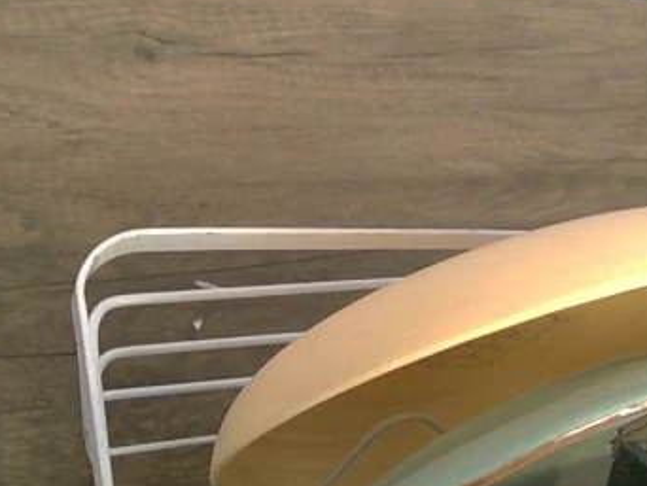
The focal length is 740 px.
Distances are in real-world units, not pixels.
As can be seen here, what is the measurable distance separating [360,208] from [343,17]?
150 mm

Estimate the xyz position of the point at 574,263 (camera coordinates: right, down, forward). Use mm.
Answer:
(50, 4, 153)

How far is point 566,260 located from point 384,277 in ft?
0.76

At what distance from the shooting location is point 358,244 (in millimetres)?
383

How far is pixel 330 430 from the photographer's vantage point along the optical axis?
237mm

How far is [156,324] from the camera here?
1.048 ft

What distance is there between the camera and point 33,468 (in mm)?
269

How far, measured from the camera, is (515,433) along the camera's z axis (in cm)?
15.1

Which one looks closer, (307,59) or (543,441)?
(543,441)

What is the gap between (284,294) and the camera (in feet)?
1.16

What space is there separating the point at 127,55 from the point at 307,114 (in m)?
0.10

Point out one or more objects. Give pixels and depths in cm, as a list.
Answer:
- pale yellow plate [536, 314]: 15.0 cm

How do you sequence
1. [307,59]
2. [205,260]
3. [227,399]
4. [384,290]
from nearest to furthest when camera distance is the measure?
[384,290], [227,399], [205,260], [307,59]

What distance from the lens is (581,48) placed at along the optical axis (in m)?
0.57

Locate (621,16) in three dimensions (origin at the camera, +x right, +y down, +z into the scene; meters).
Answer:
(0.243, -0.186, 0.623)

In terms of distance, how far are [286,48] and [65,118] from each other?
0.15 metres

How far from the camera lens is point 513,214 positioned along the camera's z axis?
447mm

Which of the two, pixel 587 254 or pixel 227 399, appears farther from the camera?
pixel 227 399
